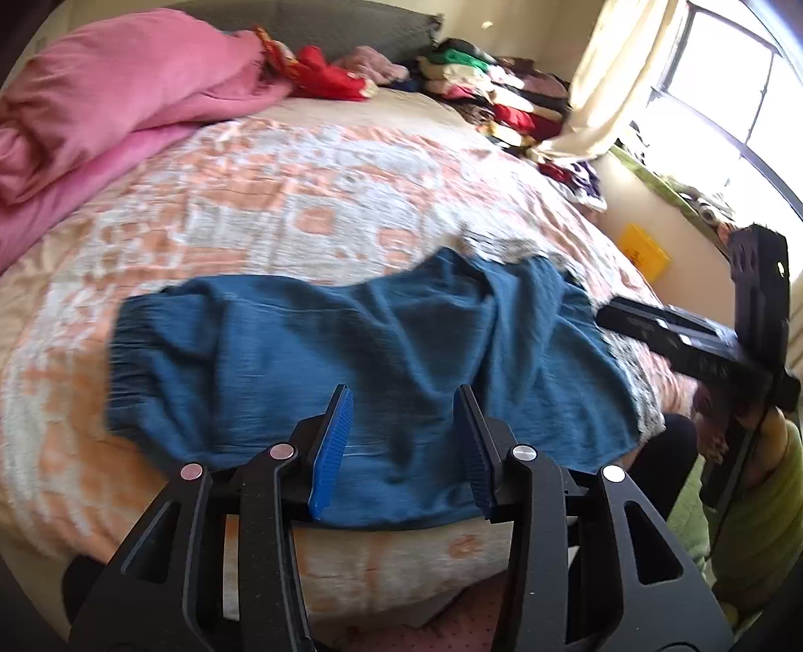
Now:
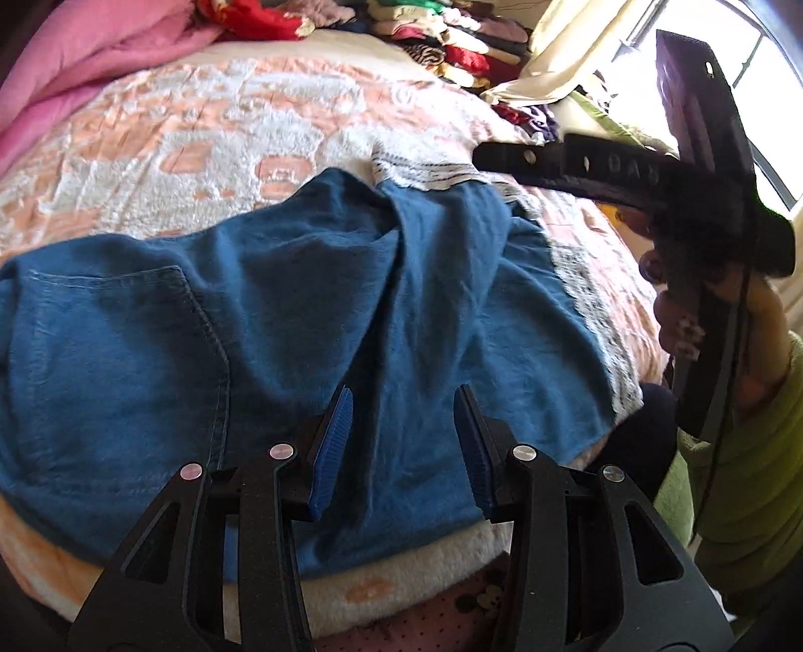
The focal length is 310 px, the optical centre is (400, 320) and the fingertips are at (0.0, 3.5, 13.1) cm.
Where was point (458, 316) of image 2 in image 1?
[531, 355]
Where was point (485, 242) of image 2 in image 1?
[546, 304]
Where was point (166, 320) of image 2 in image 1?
[347, 345]
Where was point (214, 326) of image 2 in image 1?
[389, 351]
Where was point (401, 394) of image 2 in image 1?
[499, 401]
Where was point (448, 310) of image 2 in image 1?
[524, 350]
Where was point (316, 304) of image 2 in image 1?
[450, 342]
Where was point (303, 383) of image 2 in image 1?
[448, 389]
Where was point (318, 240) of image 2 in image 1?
[447, 301]
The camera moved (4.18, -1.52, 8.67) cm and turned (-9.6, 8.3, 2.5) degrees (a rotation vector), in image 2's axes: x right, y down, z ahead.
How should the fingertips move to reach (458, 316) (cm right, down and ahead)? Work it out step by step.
Same point in image 1: (531, 355)
Lens distortion: too large to triangulate
Depth ~ 17.1 cm
Right of the camera = (x - centre x) * depth / focal length = (458 - 400) * 17.1 / 310 = 3.2 cm
Down from the camera = (y - centre y) * depth / focal length = (316 - 320) * 17.1 / 310 = -0.2 cm
Offset = (right, down, depth) - fingertips = (3.2, -0.2, 17.1) - (0.0, 3.5, 13.1) = (3.2, -3.7, 4.0) cm
Between the fingers? no
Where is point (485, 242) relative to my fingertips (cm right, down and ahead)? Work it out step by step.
Same point in image 1: (546, 304)
Lens distortion: too large to triangulate
Depth ~ 20.5 cm
Right of the camera ~ 5.9 cm
Down from the camera ~ -5.4 cm
Offset = (right, down, depth) - fingertips = (5.9, -5.4, 20.5) - (0.0, 3.5, 13.1) = (5.9, -8.9, 7.4) cm
Between the fingers? no
